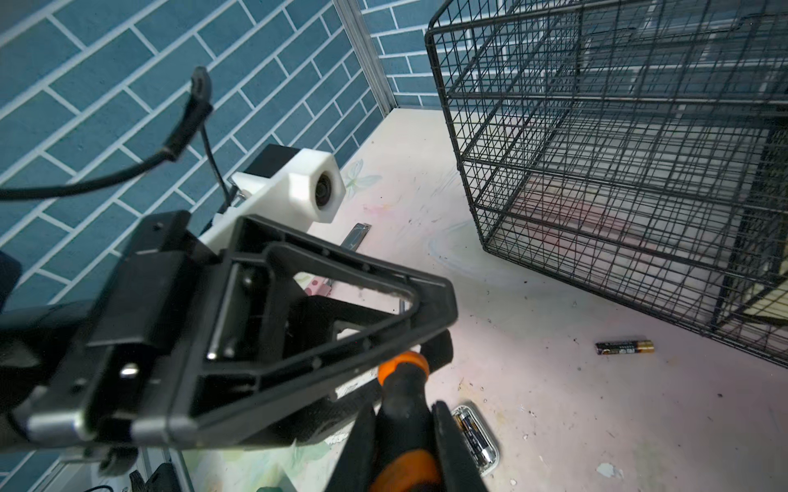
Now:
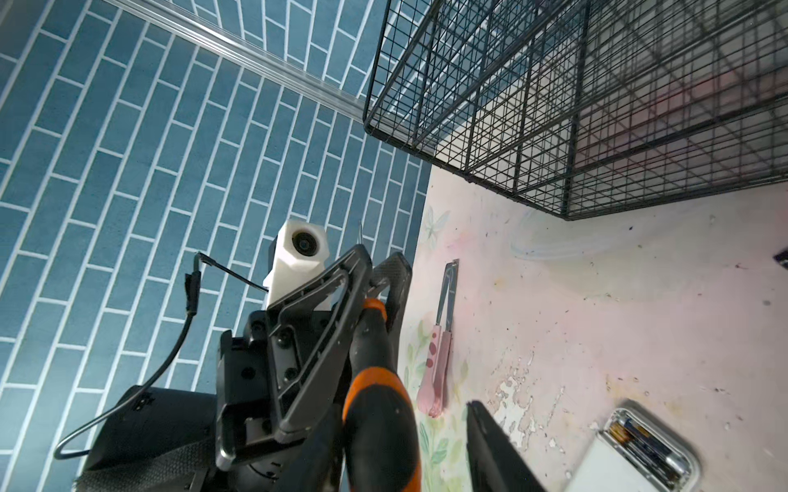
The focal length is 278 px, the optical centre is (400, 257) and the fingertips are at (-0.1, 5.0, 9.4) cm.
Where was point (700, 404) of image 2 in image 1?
[516, 418]
